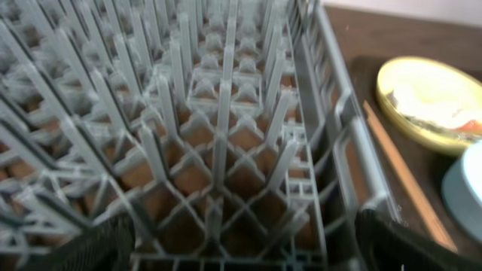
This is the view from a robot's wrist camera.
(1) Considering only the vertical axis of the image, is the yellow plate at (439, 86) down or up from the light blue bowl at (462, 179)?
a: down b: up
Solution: b
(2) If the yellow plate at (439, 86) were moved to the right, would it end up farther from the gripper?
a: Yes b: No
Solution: a
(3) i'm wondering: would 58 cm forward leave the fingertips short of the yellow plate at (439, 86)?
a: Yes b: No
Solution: b
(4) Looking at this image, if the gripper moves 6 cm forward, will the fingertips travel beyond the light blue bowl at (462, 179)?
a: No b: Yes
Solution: a
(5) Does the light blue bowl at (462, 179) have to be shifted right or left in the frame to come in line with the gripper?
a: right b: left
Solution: b
